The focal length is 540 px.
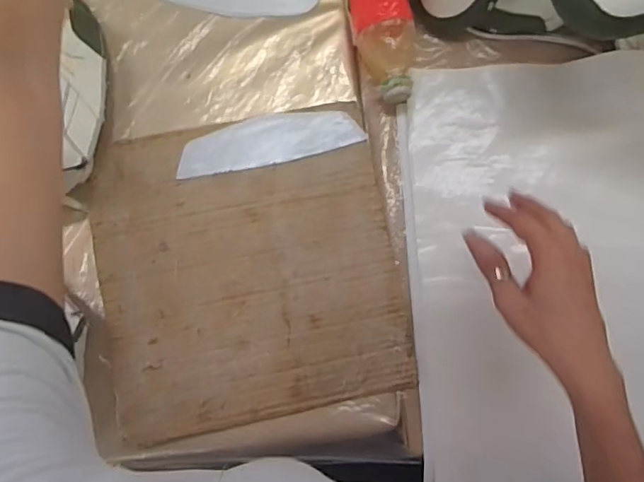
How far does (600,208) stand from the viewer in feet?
1.759

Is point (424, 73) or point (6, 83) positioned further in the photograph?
point (424, 73)

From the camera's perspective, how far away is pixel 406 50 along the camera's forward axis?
52.3cm

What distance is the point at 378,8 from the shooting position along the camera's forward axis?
0.518m

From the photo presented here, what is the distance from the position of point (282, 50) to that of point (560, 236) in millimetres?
326

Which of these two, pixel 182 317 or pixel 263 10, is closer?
pixel 182 317

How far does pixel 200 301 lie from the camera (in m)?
0.506

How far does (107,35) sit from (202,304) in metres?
0.293

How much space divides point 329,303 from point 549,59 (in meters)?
0.330

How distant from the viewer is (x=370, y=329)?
501mm

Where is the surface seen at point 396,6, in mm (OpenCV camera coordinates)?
(71, -223, 515)

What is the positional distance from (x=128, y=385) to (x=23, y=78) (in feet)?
0.979

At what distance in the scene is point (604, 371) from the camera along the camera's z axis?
0.365 m

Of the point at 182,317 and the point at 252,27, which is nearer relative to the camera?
the point at 182,317

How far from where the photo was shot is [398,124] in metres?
0.546

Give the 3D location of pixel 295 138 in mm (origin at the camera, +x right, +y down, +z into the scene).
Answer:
(-26, -100, 534)

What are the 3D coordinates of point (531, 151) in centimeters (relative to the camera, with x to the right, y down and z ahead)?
(20.8, -8.9, 53.8)

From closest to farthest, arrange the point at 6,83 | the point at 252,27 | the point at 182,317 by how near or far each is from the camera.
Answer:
1. the point at 6,83
2. the point at 182,317
3. the point at 252,27

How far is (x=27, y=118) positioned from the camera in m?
0.276

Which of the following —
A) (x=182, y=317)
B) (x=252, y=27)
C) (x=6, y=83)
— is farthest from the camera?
(x=252, y=27)

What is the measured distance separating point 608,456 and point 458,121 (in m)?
0.318

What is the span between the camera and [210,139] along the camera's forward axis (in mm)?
533

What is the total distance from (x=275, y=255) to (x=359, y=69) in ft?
0.696
